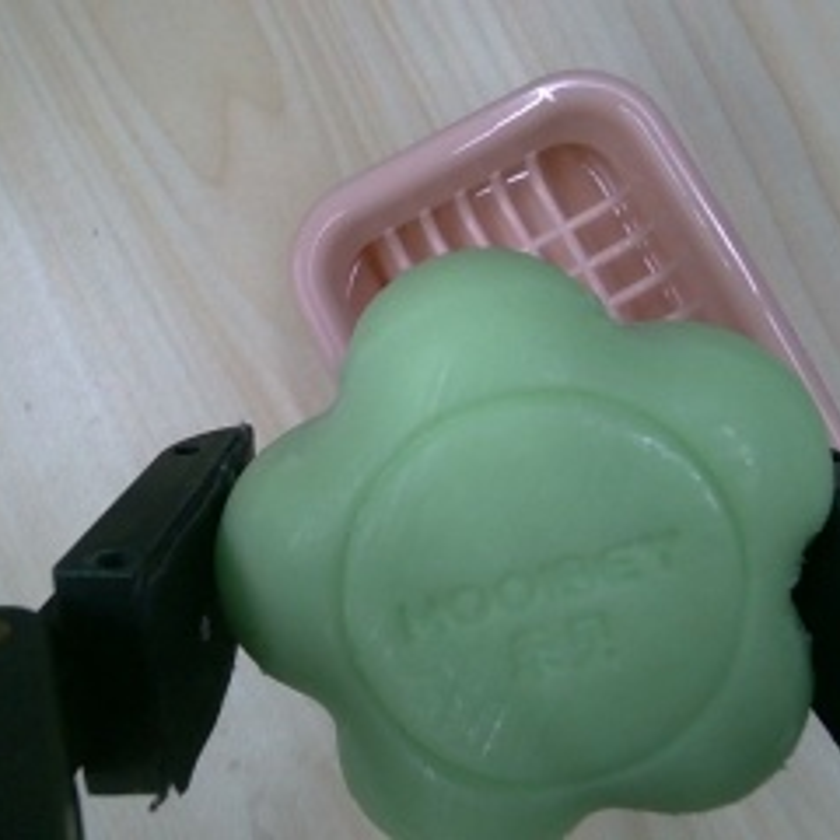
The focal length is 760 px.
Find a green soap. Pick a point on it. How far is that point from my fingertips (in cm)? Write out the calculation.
Where the fingertips would meet: pixel (482, 463), depth: about 11.2 cm
Green soap: pixel (512, 540), depth: about 6.0 cm
Ahead = object depth - fingertip depth = 6.0 - 11.2 = -5.2 cm
Right of the fingertips: about -0.2 cm
Down from the fingertips: about 0.3 cm
Total distance = sqrt(ahead^2 + right^2 + down^2) = sqrt((-5.2)^2 + (-0.2)^2 + 0.3^2) = 5.2 cm
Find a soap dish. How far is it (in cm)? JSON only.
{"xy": [554, 180], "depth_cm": 16.8}
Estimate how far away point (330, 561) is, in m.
0.063
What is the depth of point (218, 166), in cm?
19.0
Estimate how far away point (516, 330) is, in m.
0.061
